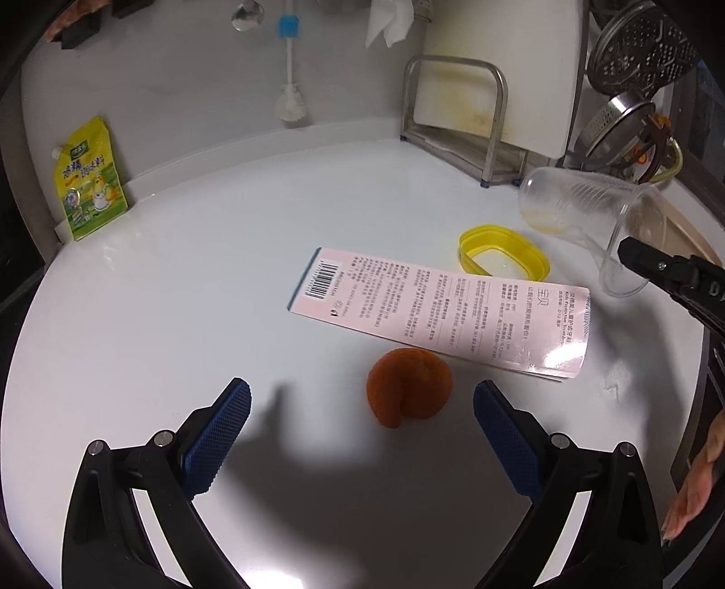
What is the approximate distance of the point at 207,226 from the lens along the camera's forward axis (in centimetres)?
24.8

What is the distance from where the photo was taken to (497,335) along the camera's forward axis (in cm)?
14.6

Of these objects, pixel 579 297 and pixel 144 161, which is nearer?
pixel 579 297

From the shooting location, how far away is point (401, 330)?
0.16m

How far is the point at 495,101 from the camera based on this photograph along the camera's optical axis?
239 millimetres

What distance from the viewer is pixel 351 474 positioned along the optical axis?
0.365ft

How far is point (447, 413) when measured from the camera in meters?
0.13

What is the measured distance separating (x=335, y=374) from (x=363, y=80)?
45.2cm

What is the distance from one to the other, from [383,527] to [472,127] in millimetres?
413

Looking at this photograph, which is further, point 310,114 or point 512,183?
point 310,114

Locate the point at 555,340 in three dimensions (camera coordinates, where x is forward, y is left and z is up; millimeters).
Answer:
(129, -109, -21)

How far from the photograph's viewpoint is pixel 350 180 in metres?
0.31

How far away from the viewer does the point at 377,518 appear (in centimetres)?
9.7

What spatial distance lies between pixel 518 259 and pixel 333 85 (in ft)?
1.25

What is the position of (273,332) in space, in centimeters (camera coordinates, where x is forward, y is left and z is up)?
(16.4, 5.5, -1.8)

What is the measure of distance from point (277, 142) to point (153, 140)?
205 mm

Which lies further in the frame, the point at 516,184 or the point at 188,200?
the point at 516,184

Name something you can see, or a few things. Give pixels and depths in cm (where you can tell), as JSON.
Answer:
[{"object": "yellow-green pouch", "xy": [88, 181]}, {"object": "pink printed card", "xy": [438, 309], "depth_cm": 16.1}, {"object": "yellow ring lid", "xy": [504, 255]}, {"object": "orange peel", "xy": [408, 390], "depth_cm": 12.2}]
